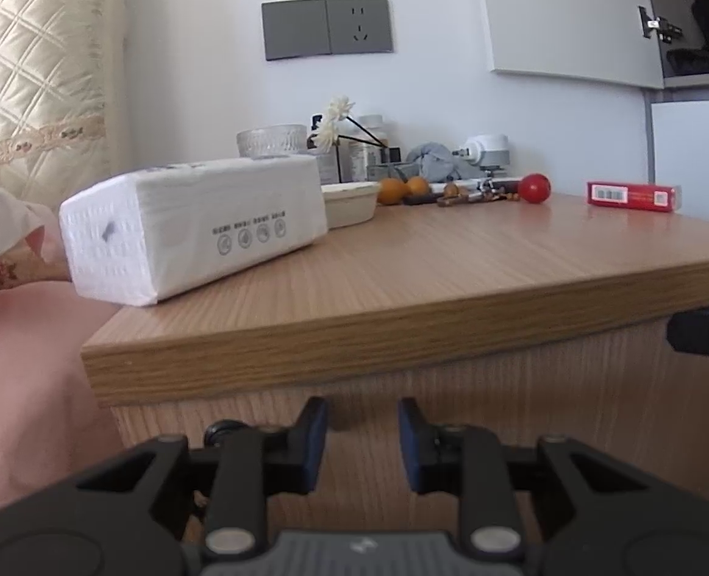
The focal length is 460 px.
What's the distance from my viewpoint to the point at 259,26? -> About 0.514 m from the camera.
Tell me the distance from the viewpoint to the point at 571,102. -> About 0.609 m.
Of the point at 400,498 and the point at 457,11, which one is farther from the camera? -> The point at 457,11 is further.
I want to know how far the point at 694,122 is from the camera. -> It's 0.530 m away.
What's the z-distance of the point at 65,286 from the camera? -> 0.367 m from the camera.
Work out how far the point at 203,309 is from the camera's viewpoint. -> Somewhere near 0.170 m.
